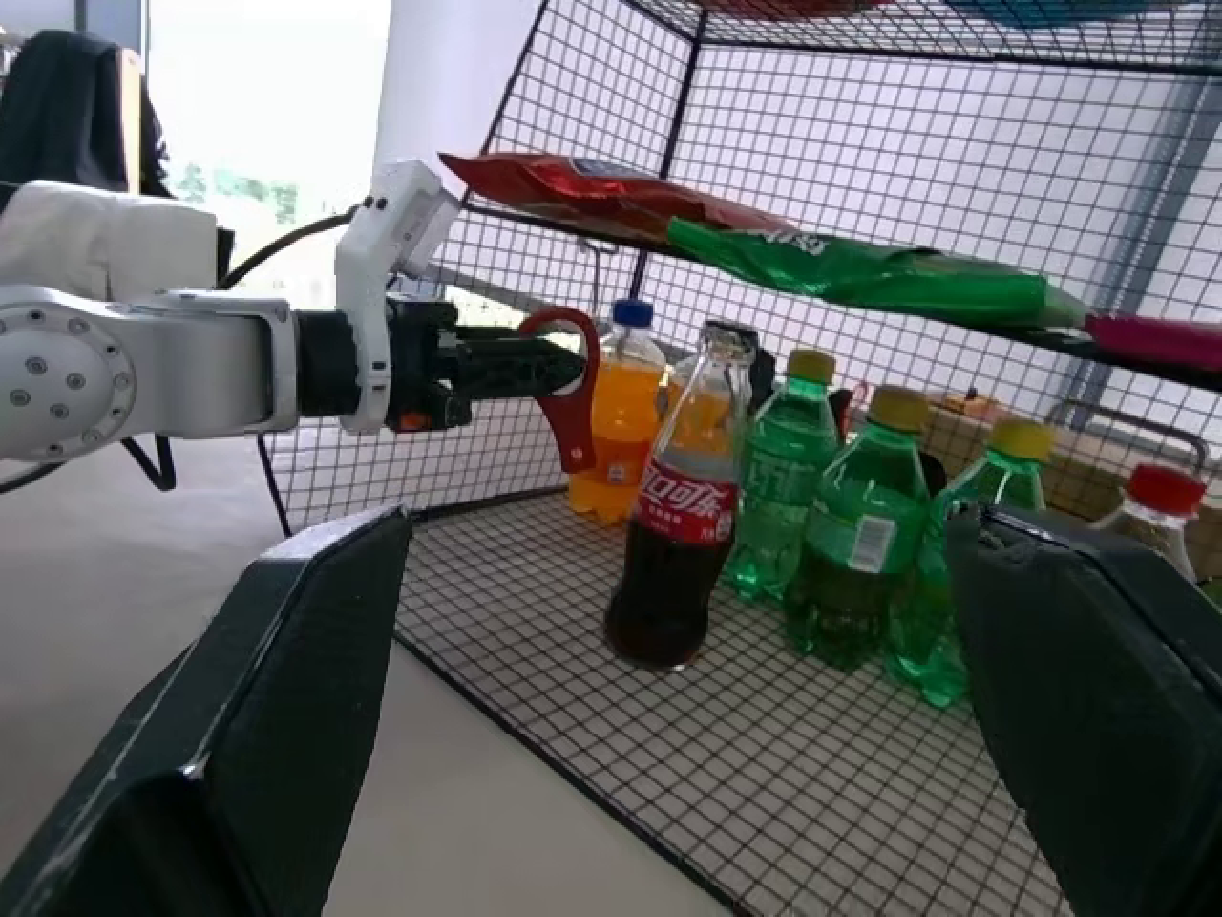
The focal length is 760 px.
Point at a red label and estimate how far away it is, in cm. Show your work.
Pixel: (690, 511)
Endpoints: (637, 491), (732, 521)
Apparent size = sqrt((732 - 637)^2 + (521 - 491)^2) = 100 px
Real size: about 4.8 cm
Distance from the camera = focal length * real size / apparent size = 760 * 4.8 / 100 = 36.5 cm
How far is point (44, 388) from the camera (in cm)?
25.8
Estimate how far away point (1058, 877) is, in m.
0.075
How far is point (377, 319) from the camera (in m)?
0.332
